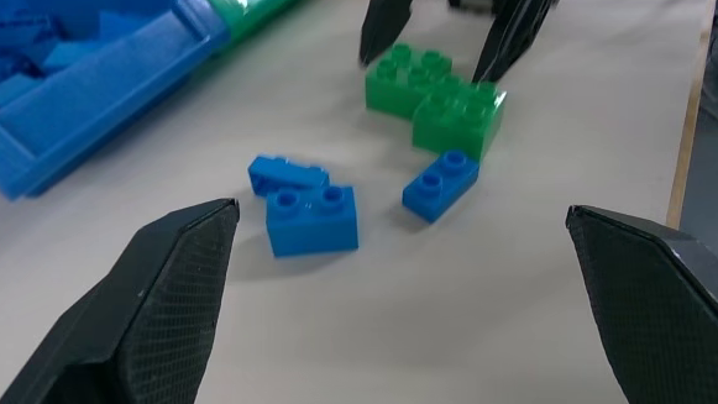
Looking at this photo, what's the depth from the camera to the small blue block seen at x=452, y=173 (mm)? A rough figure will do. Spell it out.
one hundred ninety millimetres

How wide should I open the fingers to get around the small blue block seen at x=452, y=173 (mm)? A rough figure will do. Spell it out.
sixteen millimetres

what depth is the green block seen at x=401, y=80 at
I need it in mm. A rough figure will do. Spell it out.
two hundred twenty-seven millimetres

